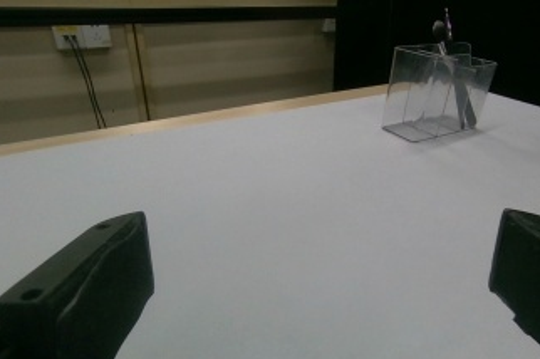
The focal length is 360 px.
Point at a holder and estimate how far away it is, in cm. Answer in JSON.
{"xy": [441, 79], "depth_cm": 40.3}
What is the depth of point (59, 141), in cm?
45.2
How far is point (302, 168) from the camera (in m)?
0.37
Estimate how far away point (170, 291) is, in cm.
22.5
